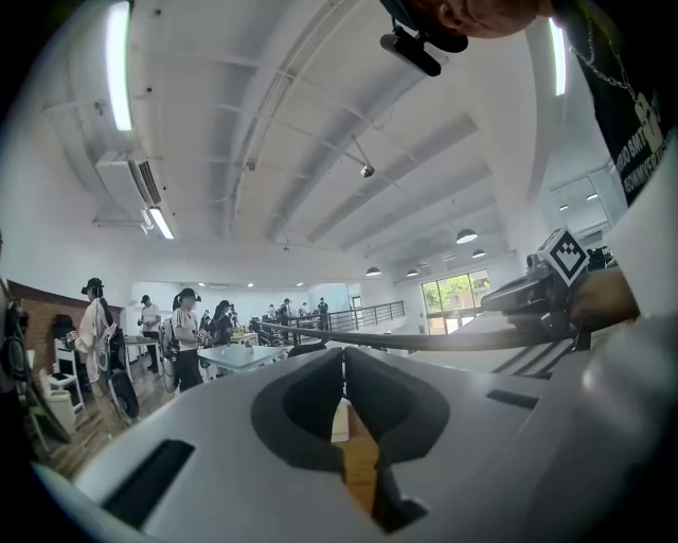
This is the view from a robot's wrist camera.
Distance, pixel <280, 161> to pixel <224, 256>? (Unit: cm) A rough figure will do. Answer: About 292 cm
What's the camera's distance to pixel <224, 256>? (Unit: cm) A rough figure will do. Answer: About 366 cm
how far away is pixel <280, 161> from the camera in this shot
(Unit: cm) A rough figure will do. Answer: About 212 cm
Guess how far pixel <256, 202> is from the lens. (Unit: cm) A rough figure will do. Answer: About 291 cm
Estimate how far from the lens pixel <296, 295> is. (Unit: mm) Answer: About 5809 mm
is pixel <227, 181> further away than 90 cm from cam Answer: Yes
